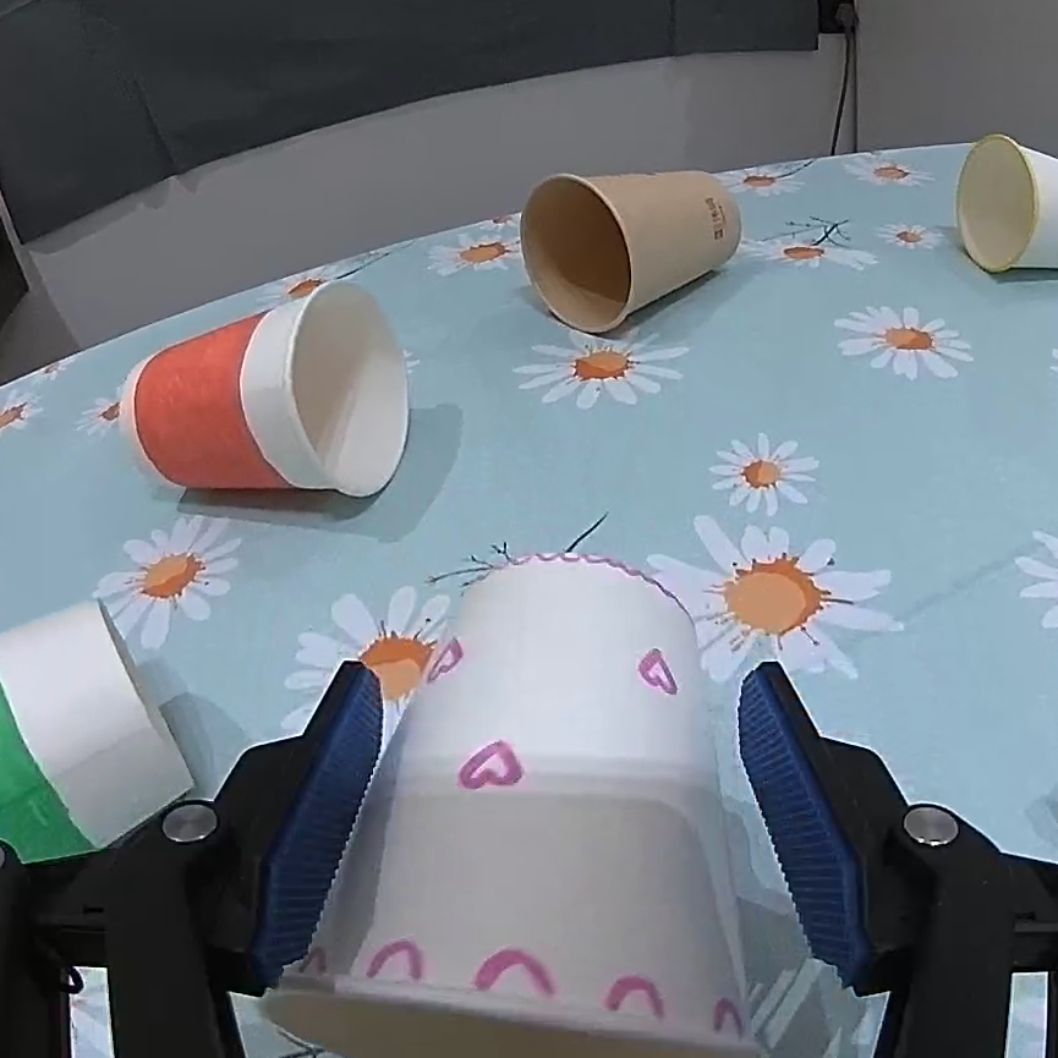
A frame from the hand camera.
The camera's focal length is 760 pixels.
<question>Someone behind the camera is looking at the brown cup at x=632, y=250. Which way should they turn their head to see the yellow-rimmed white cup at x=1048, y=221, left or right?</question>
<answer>right</answer>
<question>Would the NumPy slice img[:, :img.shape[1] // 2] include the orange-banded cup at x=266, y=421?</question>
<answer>yes</answer>
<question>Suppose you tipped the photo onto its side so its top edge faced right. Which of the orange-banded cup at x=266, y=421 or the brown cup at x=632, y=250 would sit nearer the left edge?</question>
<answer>the orange-banded cup</answer>
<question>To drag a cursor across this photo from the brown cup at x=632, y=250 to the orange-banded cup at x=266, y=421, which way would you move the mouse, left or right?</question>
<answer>left</answer>
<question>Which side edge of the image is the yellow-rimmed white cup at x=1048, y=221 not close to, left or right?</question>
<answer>left</answer>
